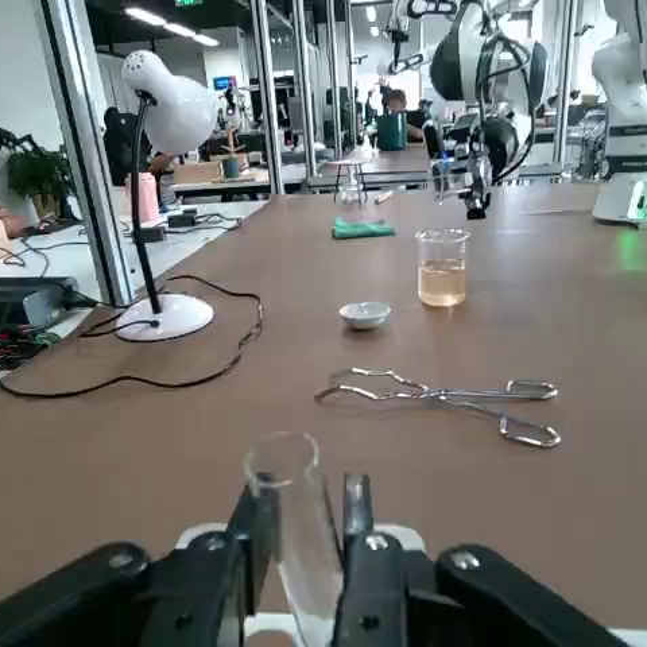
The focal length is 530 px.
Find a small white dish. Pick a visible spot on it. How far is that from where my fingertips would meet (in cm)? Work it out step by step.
Where the fingertips would meet: pixel (310, 500), depth ≈ 15.6 cm
Small white dish: pixel (367, 316), depth ≈ 68.3 cm
Ahead = object depth − fingertip depth = 68.3 − 15.6 = 52.7 cm
Right of the fingertips ≈ 4.6 cm
Down from the fingertips ≈ -7.0 cm
Total distance = √(ahead² + right² + down²) = √(52.7² + 4.6² + (-7.0)²) = 53.4 cm
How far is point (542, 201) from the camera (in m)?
1.506
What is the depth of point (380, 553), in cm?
10.4
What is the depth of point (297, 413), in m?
0.510
